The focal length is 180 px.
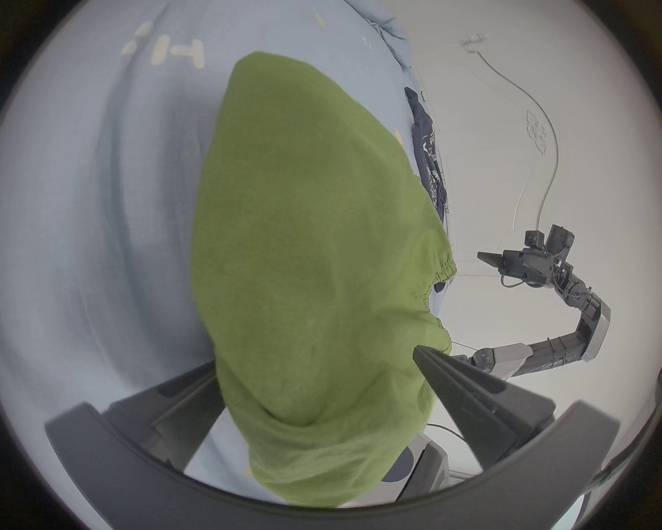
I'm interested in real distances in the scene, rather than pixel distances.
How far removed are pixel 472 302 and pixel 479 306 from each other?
45 mm

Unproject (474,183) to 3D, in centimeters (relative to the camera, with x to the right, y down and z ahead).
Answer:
(68.6, -38.9, 65.6)

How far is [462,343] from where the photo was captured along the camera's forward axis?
2.653ft

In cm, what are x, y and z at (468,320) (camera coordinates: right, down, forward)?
(72.5, 29.4, 77.0)

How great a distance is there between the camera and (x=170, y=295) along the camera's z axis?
0.180ft

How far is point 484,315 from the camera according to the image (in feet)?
2.338

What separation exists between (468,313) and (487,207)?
0.538 m

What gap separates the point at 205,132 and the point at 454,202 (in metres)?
0.990

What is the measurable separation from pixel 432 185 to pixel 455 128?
1.773 feet

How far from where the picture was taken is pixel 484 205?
0.651m

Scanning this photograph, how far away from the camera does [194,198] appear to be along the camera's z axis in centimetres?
6.1

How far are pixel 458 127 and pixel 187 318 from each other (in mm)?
1147

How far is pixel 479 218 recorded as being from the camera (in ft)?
2.226

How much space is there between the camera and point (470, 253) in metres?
0.735

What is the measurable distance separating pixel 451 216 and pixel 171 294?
1.004 m

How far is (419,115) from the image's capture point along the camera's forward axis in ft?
1.306

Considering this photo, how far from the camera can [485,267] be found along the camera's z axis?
0.692 m

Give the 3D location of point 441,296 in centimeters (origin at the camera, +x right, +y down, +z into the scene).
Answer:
(40.8, 11.8, 58.7)
